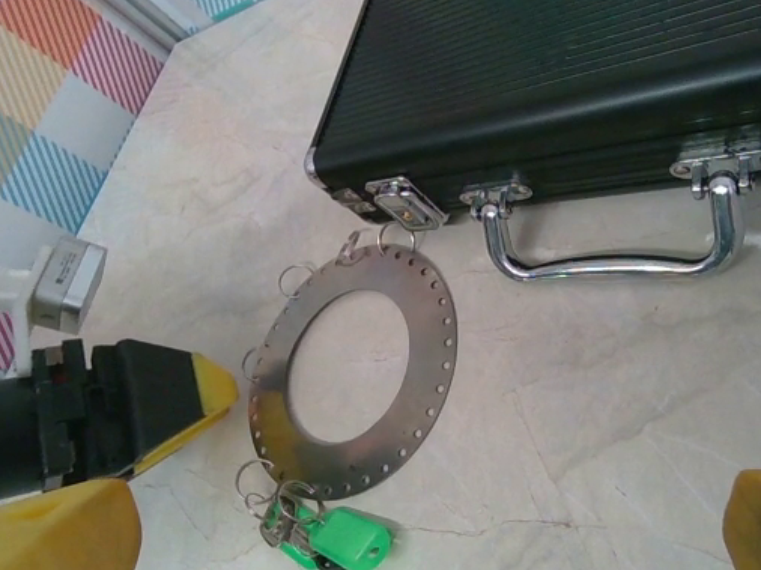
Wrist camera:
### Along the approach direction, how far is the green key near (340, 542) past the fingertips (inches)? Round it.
About 4 in along the axis.

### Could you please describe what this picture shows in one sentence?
A black and yellow gripper is near a flat metal ring with small holes and wire loops, with green tags at its lower edge and a black case with a silver handle beside it, all on a pale marble-patterned surface.

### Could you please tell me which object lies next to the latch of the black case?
The flat metal ring with holes

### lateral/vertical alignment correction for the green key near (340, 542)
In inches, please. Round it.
You'd go 1 in to the left and 6 in down.

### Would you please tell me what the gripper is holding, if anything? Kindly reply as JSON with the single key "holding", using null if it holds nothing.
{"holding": null}

